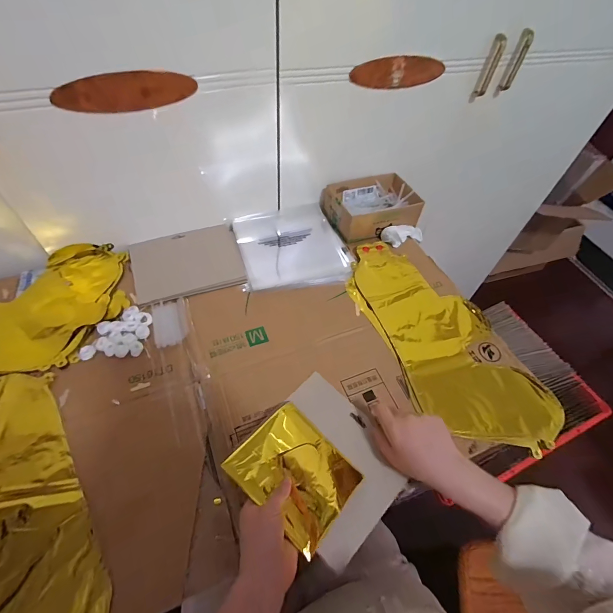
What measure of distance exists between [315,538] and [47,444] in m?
0.363

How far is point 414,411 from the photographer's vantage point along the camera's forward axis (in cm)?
49.6

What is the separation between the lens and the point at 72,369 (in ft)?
1.623

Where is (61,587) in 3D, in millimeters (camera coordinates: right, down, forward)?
(-264, 302, 351)

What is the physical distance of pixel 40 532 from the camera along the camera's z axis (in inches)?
14.72

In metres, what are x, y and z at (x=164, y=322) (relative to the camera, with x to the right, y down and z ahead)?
(-0.240, 0.027, 0.553)

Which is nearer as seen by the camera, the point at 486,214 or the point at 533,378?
the point at 533,378

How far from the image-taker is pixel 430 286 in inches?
25.42

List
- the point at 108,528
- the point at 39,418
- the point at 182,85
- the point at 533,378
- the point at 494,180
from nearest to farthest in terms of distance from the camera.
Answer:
the point at 108,528
the point at 39,418
the point at 182,85
the point at 533,378
the point at 494,180

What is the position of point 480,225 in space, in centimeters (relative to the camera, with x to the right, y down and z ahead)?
(68.9, -32.2, 129.4)

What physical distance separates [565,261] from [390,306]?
1648mm

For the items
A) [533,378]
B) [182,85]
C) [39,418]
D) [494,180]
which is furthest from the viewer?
[494,180]

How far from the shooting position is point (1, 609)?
0.338 meters

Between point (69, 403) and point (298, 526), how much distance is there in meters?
0.359

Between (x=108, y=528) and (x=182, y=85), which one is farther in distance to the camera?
(x=182, y=85)

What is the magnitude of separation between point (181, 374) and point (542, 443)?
0.555 m

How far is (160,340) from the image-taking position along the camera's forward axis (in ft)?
1.745

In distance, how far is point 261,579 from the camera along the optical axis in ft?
1.101

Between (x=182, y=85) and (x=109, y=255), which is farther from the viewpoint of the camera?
(x=109, y=255)

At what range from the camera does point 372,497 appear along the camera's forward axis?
423 millimetres

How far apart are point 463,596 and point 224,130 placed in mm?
1052

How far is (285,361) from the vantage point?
1.758 feet

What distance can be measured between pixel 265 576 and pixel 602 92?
1298mm
